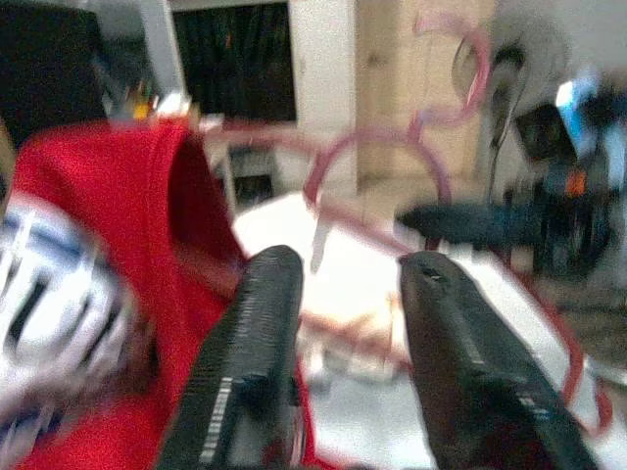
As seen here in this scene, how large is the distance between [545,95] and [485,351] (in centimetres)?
21.6

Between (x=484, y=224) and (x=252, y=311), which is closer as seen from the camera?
(x=252, y=311)

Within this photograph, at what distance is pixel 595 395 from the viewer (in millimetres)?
292

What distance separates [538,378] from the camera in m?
0.061

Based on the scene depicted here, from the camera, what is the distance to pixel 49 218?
0.616ft

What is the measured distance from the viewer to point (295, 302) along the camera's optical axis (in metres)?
0.078

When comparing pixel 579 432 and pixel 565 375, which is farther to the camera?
pixel 565 375

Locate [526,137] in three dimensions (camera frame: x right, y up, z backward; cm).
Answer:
(12.7, 6.1, -24.0)

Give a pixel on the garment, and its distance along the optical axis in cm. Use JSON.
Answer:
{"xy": [117, 224], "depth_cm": 18.4}

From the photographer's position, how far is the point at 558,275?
0.215 meters

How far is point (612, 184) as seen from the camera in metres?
0.206

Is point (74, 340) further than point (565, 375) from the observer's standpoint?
No

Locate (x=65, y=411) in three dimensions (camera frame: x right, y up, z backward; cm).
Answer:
(-12.8, -8.8, -20.2)

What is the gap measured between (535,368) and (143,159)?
0.580 ft

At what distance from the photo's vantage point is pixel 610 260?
0.688 feet

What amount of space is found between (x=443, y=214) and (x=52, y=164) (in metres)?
0.191

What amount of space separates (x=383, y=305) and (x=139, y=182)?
0.905 feet

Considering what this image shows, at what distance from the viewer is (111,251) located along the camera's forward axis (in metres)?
0.188
